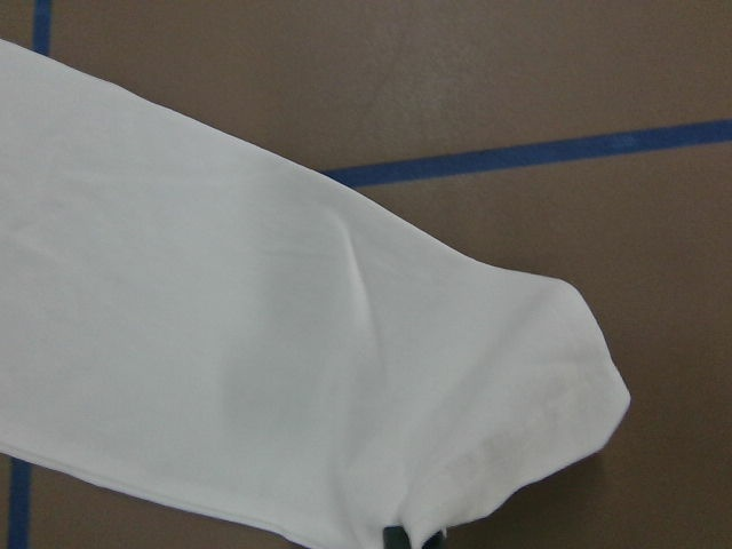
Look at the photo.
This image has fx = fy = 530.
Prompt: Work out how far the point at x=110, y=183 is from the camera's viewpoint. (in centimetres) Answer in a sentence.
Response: The estimated depth of the point at x=110, y=183 from the camera is 25.6 centimetres.

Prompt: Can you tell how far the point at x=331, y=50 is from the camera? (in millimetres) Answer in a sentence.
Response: The camera is separated from the point at x=331, y=50 by 258 millimetres.

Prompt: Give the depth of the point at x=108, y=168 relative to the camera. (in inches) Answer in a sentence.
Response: In camera coordinates, the point at x=108, y=168 has a depth of 10.2 inches.

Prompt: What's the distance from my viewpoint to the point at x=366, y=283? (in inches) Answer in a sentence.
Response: The point at x=366, y=283 has a depth from the camera of 9.0 inches.

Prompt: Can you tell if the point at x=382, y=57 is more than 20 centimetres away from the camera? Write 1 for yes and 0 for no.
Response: 1

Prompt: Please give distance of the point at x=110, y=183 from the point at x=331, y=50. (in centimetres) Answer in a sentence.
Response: The real-world distance between the point at x=110, y=183 and the point at x=331, y=50 is approximately 12.5 centimetres.

